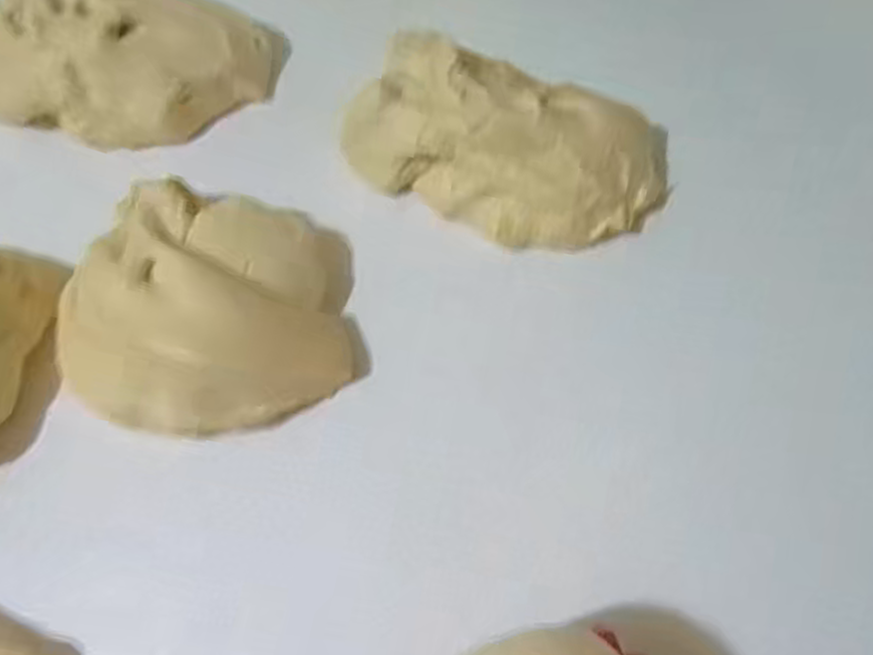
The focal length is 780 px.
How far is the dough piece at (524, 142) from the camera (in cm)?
60.2
